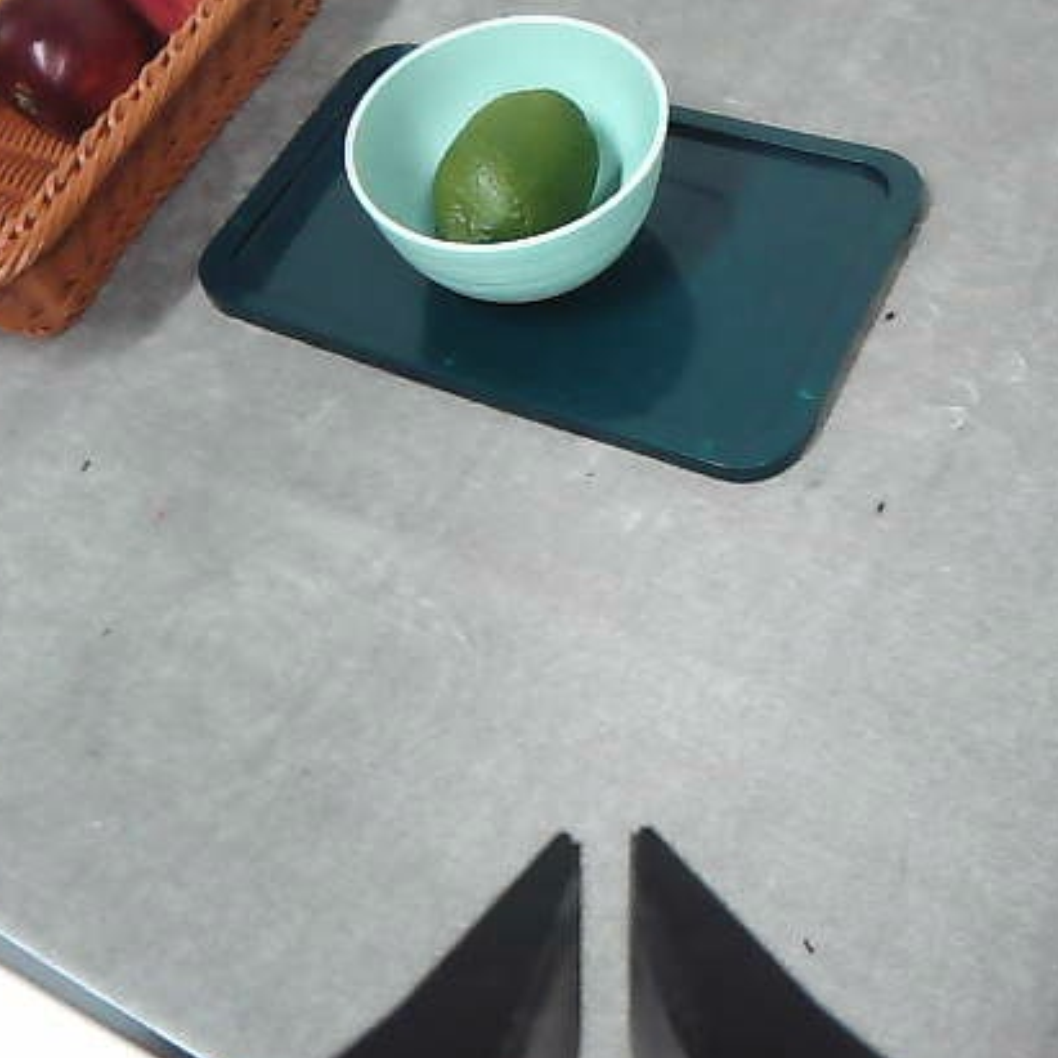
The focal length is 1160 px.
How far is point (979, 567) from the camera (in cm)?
38.4
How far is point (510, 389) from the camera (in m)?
0.438
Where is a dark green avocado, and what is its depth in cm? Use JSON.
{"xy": [516, 166], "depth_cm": 41.0}
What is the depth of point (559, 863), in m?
0.115
